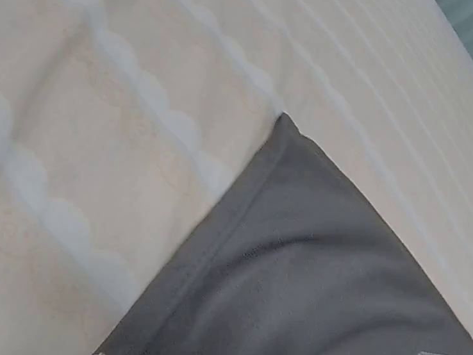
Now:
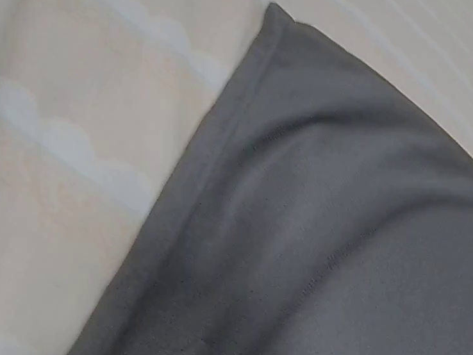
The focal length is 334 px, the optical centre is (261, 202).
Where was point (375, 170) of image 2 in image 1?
[340, 294]
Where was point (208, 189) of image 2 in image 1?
[187, 298]
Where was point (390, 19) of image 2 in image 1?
[387, 137]
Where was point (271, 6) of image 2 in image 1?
[282, 117]
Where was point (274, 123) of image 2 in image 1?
[259, 241]
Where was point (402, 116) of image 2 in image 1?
[376, 240]
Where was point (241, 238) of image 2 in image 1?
[208, 348]
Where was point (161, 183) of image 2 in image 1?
[146, 282]
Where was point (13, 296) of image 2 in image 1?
out of view
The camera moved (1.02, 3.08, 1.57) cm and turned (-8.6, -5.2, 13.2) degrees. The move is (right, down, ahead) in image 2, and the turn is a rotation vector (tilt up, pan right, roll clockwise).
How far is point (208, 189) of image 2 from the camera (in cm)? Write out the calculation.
Match in image 1: (187, 298)
Lens distortion: small
Without the rotation = (187, 298) rotated by (8.6, 5.2, -13.2) degrees = (237, 255)
Parallax in y = 255 - 189 = 66 px
Pixels from centre = 255 - 202 = 53 px
Depth = (focal length * move down - pixels from centre * move ahead) / parallax = (334 * 3.08 - 53 * 1.57) / 66 = (1028.72 - 83.21) / 66 = 945.51 / 66 = 14.3 cm
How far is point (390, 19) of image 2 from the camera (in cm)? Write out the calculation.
Match in image 1: (387, 137)
Lens distortion: too large to triangulate
Depth ≈ 28.0 cm
